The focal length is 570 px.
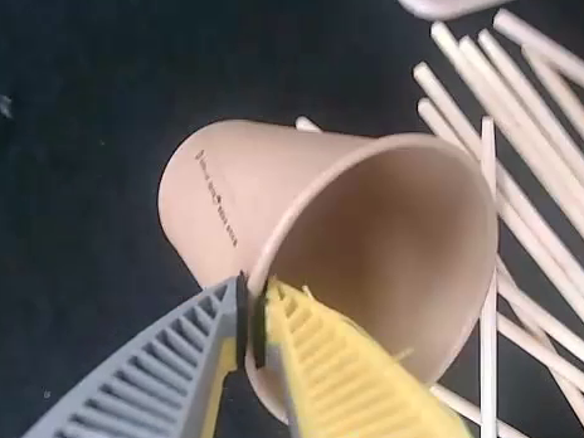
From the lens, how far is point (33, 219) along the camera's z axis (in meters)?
0.24

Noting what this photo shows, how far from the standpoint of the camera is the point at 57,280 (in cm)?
24.1

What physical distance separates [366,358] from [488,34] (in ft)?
0.51

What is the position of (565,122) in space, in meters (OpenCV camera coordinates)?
(0.102, -0.036, 0.211)

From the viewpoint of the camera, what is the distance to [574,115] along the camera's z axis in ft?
0.69

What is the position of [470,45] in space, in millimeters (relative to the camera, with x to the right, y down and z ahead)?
(67, -65, 214)

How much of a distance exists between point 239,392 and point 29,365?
90mm

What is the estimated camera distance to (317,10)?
226 millimetres

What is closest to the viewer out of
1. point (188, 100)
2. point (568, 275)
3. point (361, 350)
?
point (361, 350)

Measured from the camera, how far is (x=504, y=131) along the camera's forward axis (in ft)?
0.70

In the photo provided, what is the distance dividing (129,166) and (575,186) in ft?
0.57

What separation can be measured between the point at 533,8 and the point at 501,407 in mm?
150

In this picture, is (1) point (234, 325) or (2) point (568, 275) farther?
(2) point (568, 275)

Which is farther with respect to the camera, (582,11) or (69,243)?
(69,243)

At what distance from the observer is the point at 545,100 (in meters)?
0.21

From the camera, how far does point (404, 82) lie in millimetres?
220

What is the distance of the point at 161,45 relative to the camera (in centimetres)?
23.5
